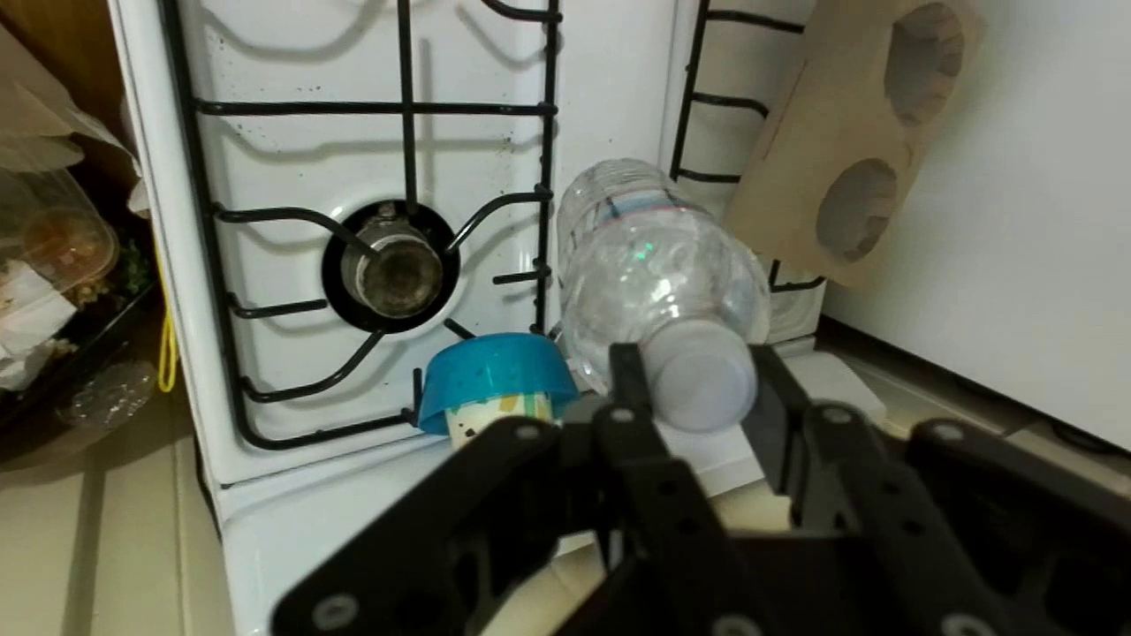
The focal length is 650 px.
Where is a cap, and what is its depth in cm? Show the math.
Pixel: (701, 372)
Edges: (688, 320), (715, 430)
Span in the image = sqrt((715 - 688)^2 + (430 - 320)^2) = 113 px
Actual span ≈ 2.6 cm
Distance from the camera = focal length * actual span / span in the image = 650 * 2.6 / 113 = 15.0 cm
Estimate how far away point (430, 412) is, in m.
0.43
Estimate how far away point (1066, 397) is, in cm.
56.9
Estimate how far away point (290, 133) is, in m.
0.40
